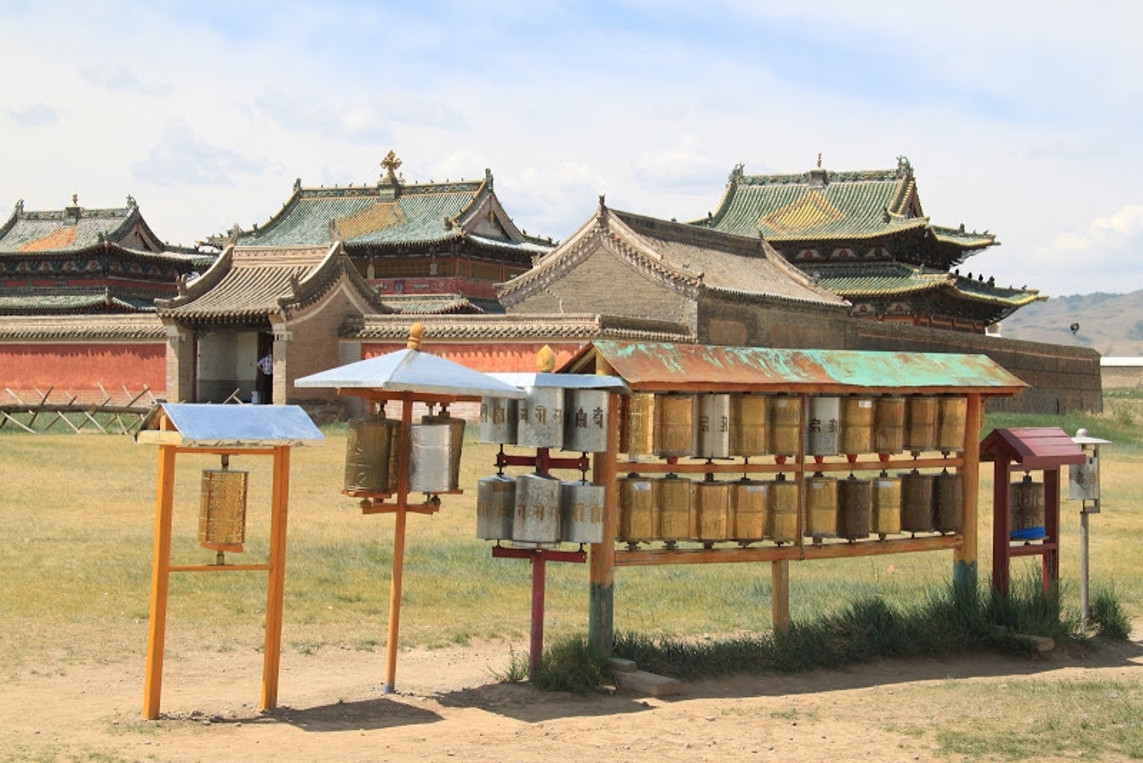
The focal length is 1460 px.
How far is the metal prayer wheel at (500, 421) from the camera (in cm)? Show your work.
Opposite edges: (498, 397), (498, 444)
Physical size ≈ 31.6 cm
Size in pixels = 444 − 397 = 47 px
Distance = focal length × physical size / size in pixels = 1460 × 31.6 / 47 = 981.6 cm
